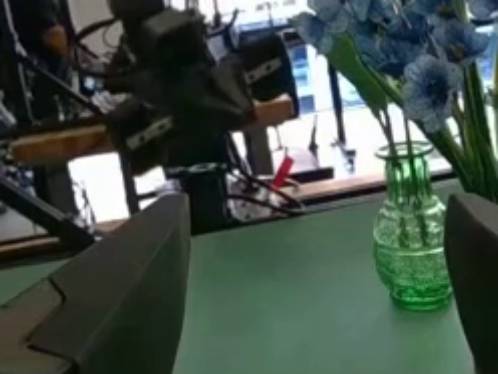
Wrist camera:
### the blue flower seen at (432, 75), width
2.2 centimetres

### So how far away from us is the green vase in this picture?
52.7 centimetres

### What distance is the blue flower seen at (432, 75) from the camera at?
27.8 centimetres

